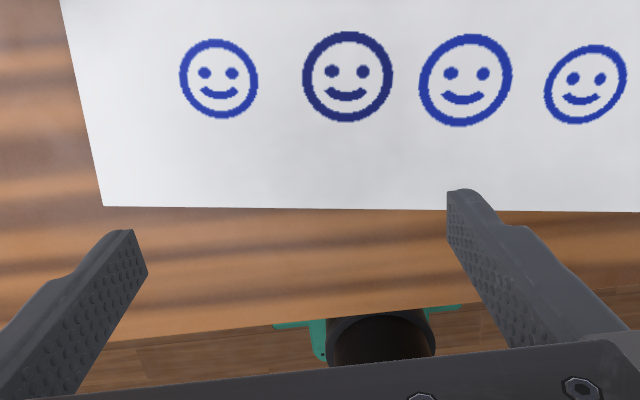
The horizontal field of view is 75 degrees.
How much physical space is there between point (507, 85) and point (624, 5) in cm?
5.6

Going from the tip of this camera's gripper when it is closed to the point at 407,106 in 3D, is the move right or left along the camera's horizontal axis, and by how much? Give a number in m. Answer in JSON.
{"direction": "right", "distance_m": 0.051}

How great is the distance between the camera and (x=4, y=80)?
192 millimetres

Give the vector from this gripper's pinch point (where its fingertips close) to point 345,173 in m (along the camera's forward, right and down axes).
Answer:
(0.058, 0.023, -0.026)

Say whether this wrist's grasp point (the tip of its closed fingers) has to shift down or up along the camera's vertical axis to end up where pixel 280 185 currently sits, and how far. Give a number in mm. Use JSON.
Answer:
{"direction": "up", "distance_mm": 20}

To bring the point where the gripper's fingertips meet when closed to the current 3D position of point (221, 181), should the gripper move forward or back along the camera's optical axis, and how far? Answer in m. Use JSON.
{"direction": "forward", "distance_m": 0.059}

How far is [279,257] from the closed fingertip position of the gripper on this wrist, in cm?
8.5

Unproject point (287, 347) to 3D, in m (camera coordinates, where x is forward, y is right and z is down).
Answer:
(1.226, -0.095, 0.431)

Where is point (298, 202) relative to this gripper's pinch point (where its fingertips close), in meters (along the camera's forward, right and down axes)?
(0.064, -0.001, -0.011)

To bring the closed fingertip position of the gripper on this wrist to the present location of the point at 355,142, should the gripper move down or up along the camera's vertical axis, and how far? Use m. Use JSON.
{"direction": "up", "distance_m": 0.040}

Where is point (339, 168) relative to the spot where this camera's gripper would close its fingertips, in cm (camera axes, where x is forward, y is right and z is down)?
(5.7, 2.0, -2.8)

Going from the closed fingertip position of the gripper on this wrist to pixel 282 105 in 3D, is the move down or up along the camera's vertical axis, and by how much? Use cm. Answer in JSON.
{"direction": "up", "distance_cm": 5.6}

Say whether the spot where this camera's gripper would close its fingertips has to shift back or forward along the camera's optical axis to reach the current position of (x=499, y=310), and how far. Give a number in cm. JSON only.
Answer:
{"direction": "back", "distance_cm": 4.5}

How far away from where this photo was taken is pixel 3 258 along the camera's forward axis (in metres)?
0.231

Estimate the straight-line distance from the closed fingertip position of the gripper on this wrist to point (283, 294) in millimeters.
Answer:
102

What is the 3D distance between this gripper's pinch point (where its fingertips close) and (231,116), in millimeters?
76

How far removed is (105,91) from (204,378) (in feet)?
4.125

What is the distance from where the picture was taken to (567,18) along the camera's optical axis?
182 mm

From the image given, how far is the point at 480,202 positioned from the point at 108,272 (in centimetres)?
11.9

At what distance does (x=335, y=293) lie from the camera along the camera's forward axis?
9.61 inches
